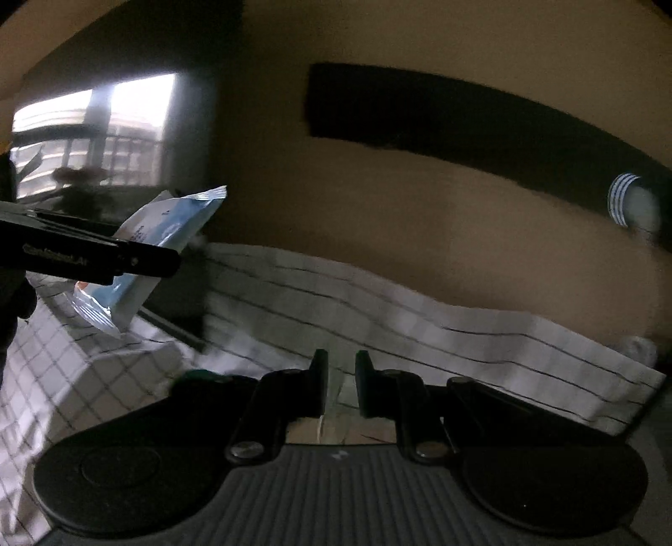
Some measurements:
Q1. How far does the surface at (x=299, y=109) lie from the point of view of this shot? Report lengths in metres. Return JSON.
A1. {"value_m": 0.314}

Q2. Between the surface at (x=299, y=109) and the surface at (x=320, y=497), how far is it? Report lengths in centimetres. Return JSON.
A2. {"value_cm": 36.2}

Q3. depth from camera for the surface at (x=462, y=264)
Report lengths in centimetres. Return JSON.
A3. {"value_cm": 32.4}

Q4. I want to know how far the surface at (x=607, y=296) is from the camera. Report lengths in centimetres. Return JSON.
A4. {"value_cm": 26.4}

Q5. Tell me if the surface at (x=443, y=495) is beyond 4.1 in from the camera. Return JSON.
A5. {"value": false}

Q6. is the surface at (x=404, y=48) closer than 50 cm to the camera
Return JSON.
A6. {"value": true}

